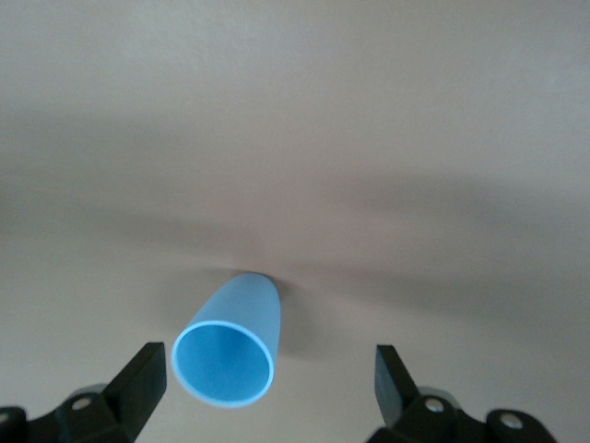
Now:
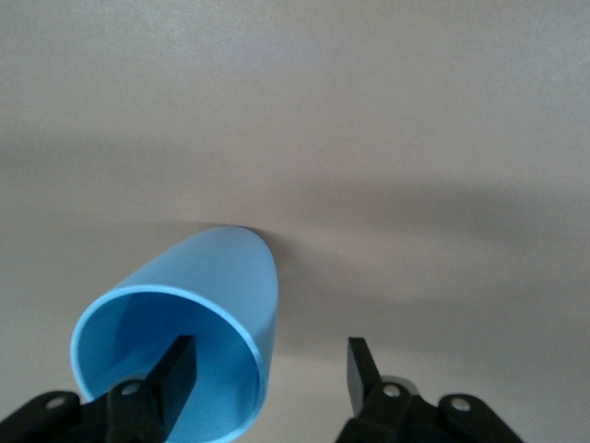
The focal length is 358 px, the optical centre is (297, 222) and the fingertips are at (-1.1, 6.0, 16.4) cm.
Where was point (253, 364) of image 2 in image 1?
[266, 360]
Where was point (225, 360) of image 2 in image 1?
[247, 363]
